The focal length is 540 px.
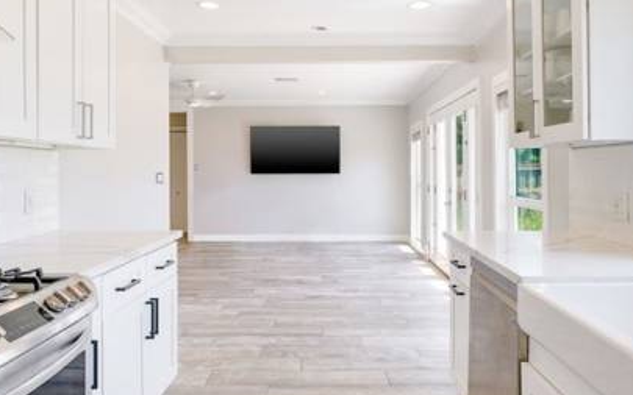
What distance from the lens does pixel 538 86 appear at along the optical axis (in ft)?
7.90

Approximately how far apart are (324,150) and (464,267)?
6990 mm

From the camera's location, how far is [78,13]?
97.6 inches

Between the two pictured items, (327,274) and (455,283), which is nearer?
(455,283)

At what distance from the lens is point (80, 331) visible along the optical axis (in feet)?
5.60

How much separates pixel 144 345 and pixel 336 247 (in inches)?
246

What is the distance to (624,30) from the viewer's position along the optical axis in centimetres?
200

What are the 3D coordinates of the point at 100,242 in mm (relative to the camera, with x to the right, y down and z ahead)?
(-990, 204, 2518)

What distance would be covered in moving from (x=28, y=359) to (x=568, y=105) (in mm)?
2085

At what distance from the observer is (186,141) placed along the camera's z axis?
31.7 feet

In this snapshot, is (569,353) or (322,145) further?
(322,145)

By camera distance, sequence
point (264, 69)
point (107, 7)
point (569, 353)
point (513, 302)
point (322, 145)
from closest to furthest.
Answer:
point (569, 353) → point (513, 302) → point (107, 7) → point (264, 69) → point (322, 145)

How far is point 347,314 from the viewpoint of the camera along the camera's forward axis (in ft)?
15.2

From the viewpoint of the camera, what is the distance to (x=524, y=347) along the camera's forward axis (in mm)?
1736

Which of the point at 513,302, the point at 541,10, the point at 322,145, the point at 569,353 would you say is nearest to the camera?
the point at 569,353

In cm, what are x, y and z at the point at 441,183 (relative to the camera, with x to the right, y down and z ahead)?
(165, -20, 703)

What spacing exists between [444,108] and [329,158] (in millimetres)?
3303

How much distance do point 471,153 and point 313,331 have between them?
2.36 meters

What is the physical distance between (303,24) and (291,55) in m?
0.54

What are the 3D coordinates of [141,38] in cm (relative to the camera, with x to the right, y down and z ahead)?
(-143, -131, 440)

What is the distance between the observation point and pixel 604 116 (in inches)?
79.3

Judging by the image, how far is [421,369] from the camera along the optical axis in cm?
333

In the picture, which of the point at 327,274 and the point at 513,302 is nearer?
the point at 513,302
